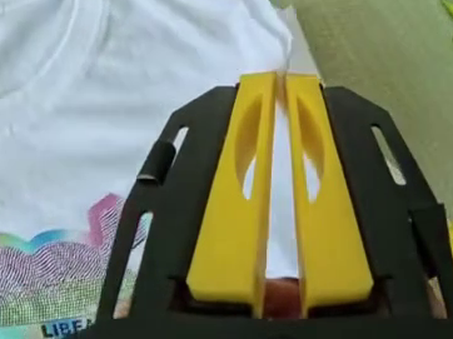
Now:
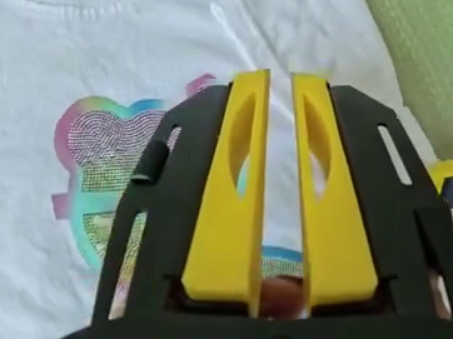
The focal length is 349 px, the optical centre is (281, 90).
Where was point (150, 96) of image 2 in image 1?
[51, 227]
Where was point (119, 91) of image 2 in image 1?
[19, 226]
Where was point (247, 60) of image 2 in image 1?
hidden
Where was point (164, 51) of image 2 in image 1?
[63, 174]
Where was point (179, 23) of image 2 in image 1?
[79, 137]
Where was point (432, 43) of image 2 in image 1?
[395, 93]
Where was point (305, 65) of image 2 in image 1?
hidden
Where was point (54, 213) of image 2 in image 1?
out of view
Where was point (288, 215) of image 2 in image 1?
out of view
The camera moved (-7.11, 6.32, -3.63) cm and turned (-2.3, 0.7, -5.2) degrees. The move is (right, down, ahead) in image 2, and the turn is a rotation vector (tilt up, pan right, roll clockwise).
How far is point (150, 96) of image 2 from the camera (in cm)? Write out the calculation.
Match in image 1: (51, 227)
Lens distortion: too large to triangulate
Depth ≈ 22.6 cm
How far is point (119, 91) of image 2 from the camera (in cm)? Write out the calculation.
Match in image 1: (19, 226)
Lens distortion: too large to triangulate
Depth ≈ 21.7 cm
